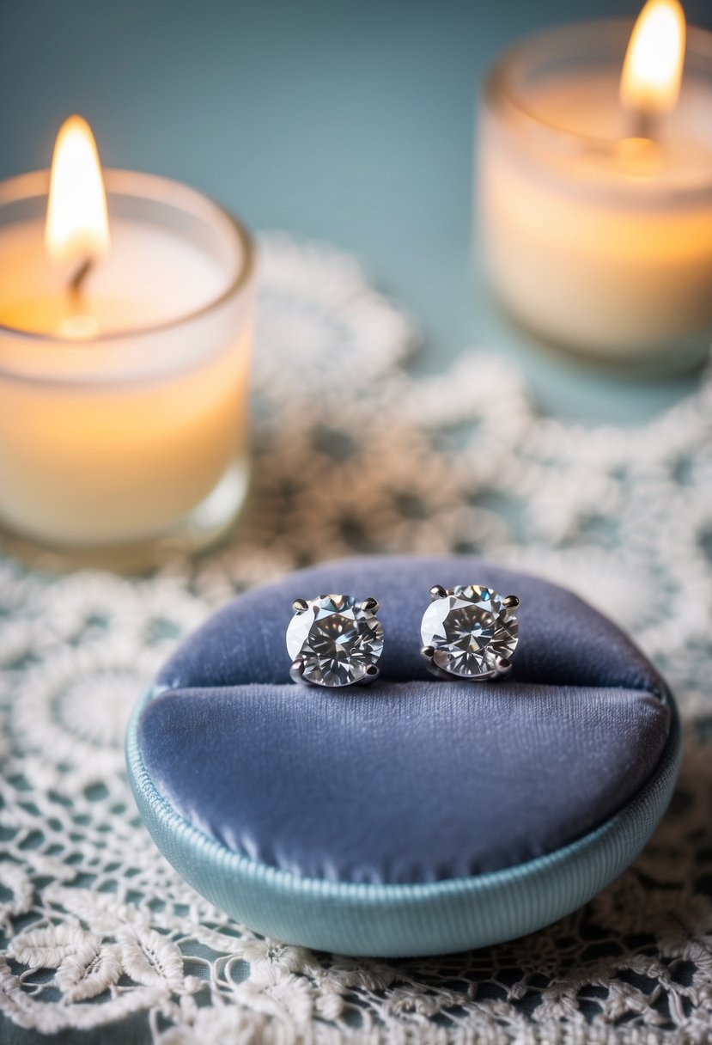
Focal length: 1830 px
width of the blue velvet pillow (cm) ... 4.9
